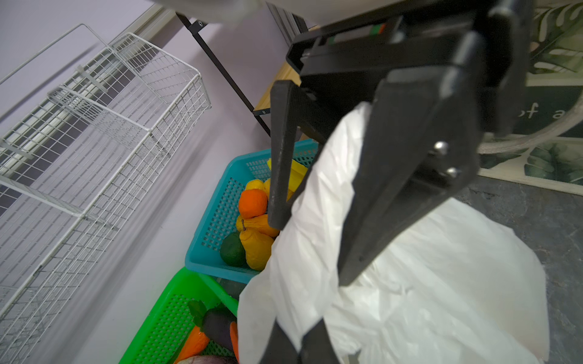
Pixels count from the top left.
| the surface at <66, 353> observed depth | 323 millimeters |
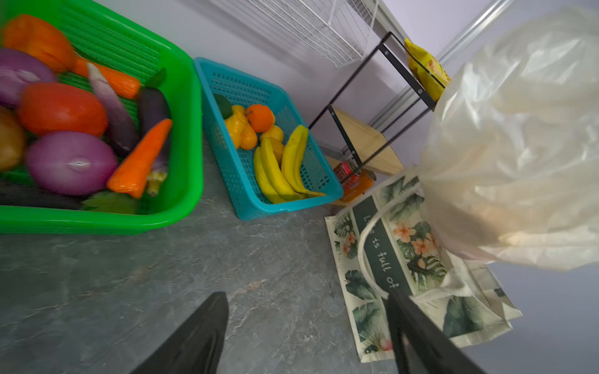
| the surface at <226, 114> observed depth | 470 millimeters |
